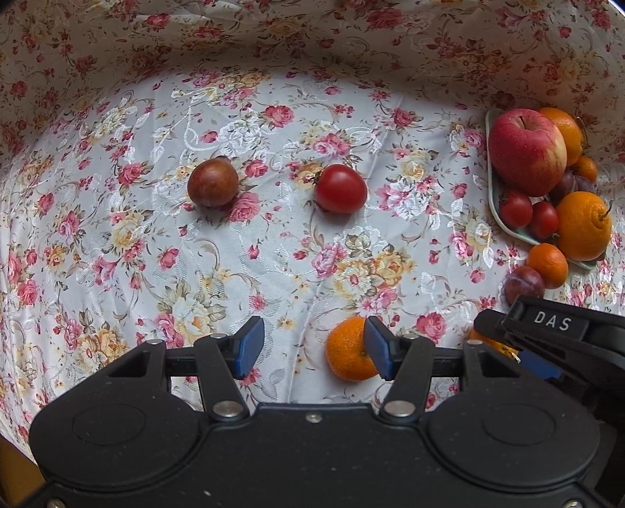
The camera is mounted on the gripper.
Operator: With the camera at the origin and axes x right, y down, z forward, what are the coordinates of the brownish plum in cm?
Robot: -6.5, -4.6, 17.2
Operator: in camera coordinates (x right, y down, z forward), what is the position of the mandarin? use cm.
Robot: 1.8, 5.7, 16.2
